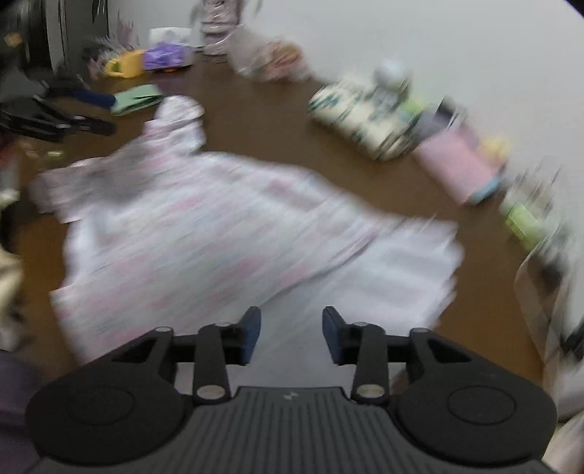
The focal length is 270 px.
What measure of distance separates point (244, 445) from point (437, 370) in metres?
0.052

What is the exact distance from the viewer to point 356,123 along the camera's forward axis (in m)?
0.400

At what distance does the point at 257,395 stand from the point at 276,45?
2.525ft

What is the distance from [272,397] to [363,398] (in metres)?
0.021

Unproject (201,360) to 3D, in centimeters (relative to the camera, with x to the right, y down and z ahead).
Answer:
(-2.7, 3.1, 7.0)

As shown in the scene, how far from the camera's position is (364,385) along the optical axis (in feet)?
0.195

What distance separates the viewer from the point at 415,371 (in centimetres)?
7.2

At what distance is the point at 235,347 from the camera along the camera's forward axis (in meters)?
0.088

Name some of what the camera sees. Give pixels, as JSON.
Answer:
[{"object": "dress", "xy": [190, 237]}]

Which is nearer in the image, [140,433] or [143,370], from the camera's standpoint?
[140,433]

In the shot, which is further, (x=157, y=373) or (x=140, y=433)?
(x=157, y=373)

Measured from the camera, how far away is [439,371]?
2.38 inches

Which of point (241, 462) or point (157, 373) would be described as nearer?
point (241, 462)

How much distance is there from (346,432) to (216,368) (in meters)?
0.039

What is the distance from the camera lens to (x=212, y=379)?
0.201 feet

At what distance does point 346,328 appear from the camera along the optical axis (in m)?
0.099

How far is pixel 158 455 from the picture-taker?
0.034m

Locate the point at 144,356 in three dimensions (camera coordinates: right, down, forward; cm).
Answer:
(-5.0, 3.4, 7.5)
